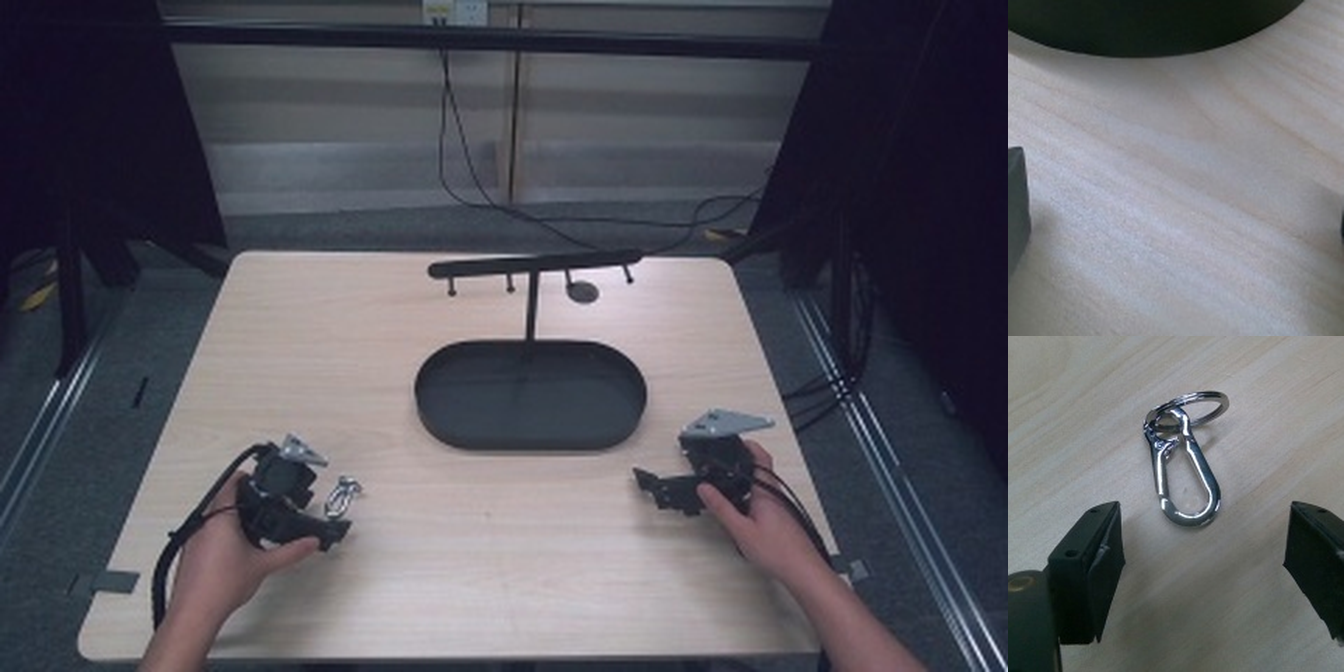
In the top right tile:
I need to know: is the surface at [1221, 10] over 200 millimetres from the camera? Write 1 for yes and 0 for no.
0
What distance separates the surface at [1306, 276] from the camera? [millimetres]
100 millimetres
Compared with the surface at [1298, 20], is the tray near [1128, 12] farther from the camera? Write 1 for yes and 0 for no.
0
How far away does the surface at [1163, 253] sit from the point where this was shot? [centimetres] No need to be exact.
10 centimetres
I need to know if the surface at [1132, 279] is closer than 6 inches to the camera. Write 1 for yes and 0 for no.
1
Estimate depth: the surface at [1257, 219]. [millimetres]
106 millimetres
